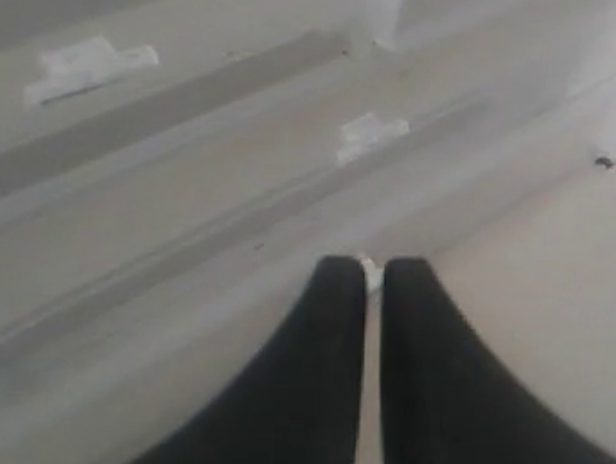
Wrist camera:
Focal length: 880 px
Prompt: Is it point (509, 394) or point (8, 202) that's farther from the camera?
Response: point (8, 202)

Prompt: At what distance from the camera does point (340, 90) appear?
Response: 25.8 cm

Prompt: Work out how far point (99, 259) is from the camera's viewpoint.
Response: 24.6 cm

